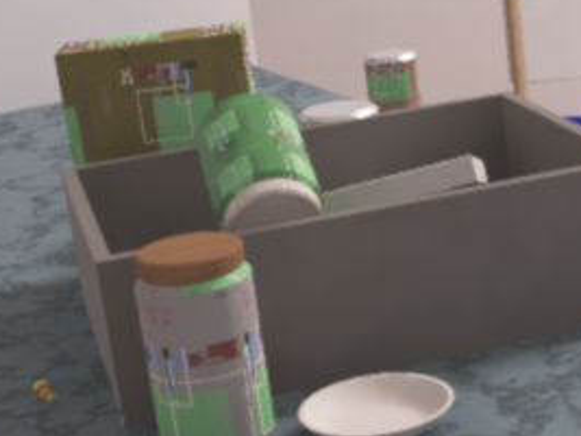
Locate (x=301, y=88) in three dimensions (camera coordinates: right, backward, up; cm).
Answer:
(1.5, -221.3, 17.5)

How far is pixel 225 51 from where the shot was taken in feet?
4.595

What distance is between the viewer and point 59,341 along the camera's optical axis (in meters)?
1.334

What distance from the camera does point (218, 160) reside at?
1.175 m

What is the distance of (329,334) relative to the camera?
3.774 feet

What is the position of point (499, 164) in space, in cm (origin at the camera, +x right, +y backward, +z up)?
(18.8, -145.7, 4.8)

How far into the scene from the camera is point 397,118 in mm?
1427

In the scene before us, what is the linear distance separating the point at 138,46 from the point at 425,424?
1.689 feet

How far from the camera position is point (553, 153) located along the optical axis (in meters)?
1.332

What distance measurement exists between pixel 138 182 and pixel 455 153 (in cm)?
28.1

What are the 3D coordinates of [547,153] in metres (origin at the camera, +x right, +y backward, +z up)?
(0.214, -1.349, 0.054)

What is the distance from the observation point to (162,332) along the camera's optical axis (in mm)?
1041

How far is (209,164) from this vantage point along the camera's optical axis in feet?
3.893

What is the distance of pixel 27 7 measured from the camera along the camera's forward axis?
230.3cm
